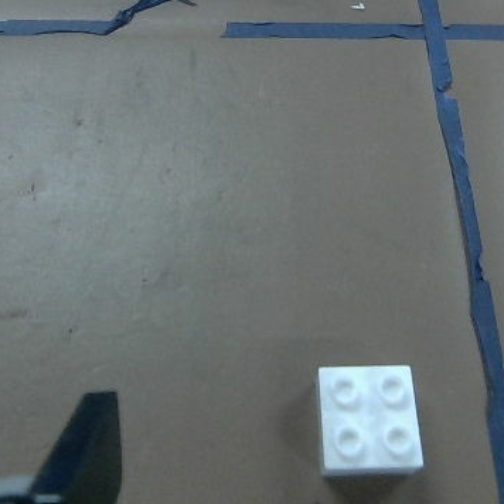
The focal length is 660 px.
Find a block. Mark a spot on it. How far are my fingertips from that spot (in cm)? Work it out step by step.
Where the fingertips would meet: pixel (316, 405), depth ≈ 16.0 cm
Block: pixel (367, 402), depth ≈ 21.7 cm
Forward = object depth − fingertip depth = 21.7 − 16.0 = 5.7 cm
Right of the fingertips ≈ 2.1 cm
Down from the fingertips ≈ 2.0 cm
Distance = √(forward² + right² + down²) = √(5.7² + 2.1² + 2.0²) = 6.4 cm
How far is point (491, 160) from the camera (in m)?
0.29
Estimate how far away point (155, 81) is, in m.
0.31
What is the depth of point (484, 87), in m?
0.31
